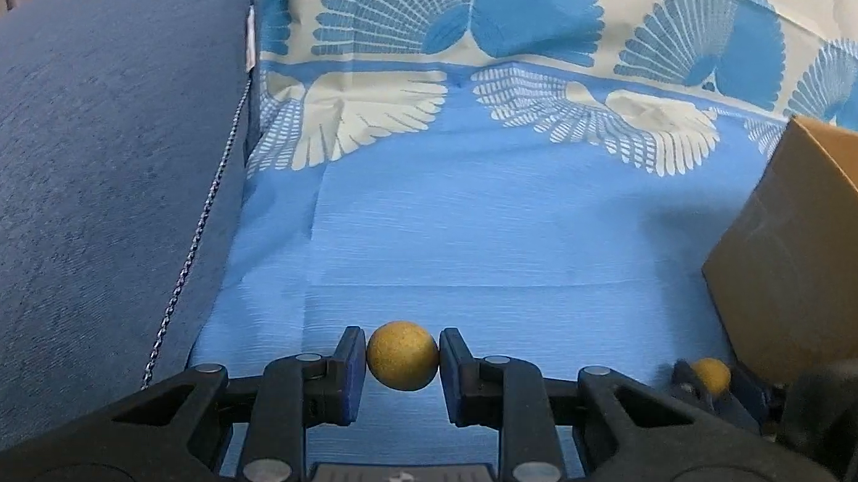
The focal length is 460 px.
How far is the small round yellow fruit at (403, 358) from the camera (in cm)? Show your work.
True size ≈ 2.2 cm
Edges: (403, 321), (403, 391)
Size in pixels = 391 - 321 = 70 px
Distance = focal length · true size / size in pixels = 460 · 2.2 / 70 = 14.5 cm
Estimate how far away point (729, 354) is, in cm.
23.6
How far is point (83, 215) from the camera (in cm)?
14.5
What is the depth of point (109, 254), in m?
0.159
